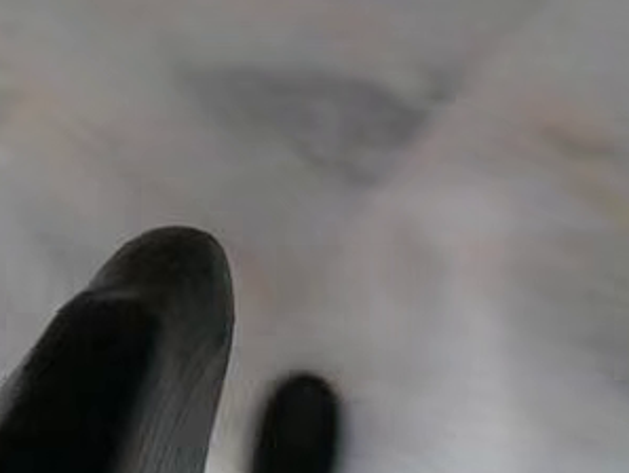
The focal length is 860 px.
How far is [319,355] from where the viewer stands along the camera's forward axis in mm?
639

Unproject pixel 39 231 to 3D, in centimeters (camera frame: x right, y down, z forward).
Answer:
(-21.5, -0.4, 67.6)

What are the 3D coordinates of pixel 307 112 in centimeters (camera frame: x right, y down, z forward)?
(-0.6, -9.6, 66.3)

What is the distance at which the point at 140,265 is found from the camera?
0.084 metres

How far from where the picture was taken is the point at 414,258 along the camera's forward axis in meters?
0.638

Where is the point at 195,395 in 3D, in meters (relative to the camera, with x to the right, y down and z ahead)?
(-0.011, 0.015, 0.082)

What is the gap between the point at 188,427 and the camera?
81mm

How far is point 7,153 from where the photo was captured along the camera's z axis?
0.696 metres

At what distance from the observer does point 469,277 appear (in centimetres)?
63.3

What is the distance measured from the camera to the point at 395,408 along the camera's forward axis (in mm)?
631

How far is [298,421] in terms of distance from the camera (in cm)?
63.3

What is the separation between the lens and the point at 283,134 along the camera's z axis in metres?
0.662
